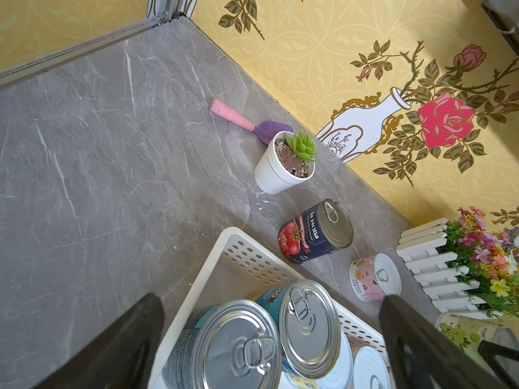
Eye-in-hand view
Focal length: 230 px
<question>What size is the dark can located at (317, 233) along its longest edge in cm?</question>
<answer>12.2</answer>
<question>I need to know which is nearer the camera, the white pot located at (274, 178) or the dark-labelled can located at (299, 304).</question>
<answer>dark-labelled can</answer>
